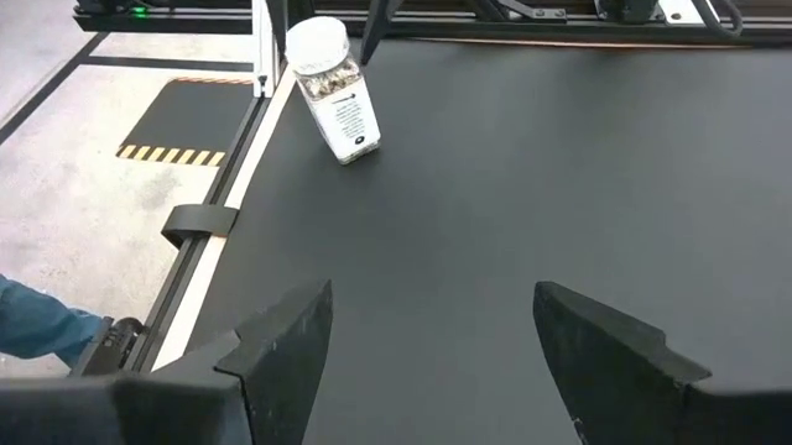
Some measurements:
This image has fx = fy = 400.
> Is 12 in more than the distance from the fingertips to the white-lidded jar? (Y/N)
Y
